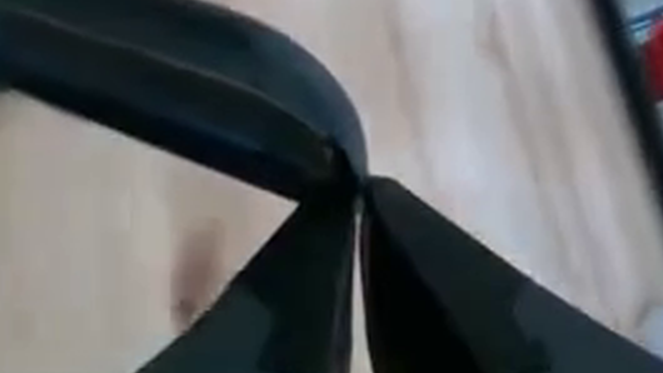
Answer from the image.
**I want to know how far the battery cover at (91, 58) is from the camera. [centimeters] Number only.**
10.3

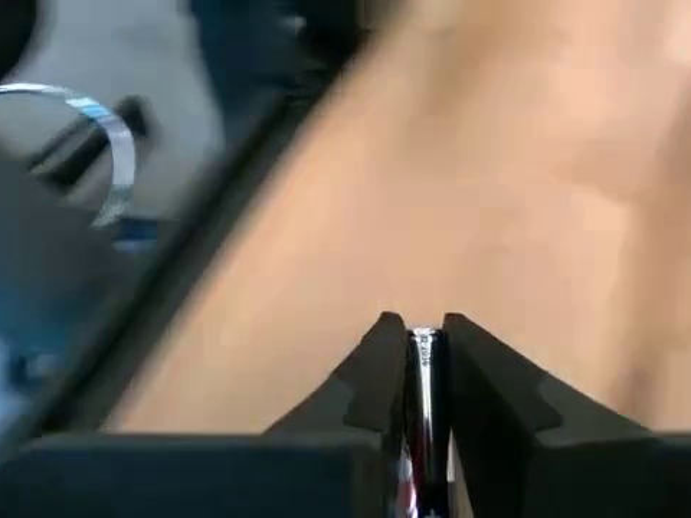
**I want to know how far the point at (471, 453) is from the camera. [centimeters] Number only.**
8.4

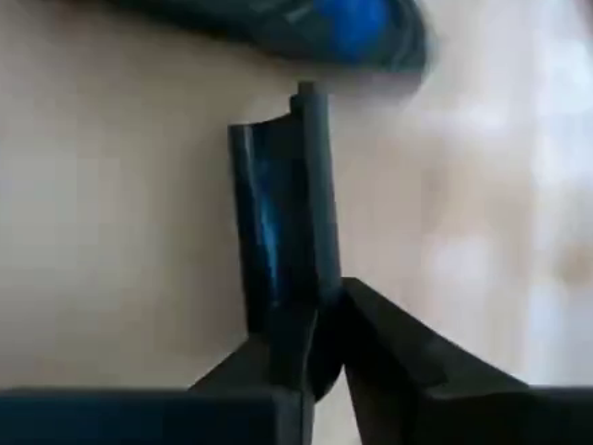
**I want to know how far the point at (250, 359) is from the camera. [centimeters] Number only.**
6.5

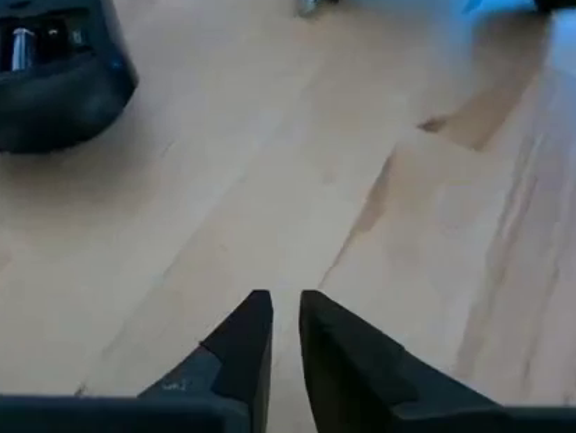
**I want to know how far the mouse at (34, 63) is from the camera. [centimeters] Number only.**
14.1

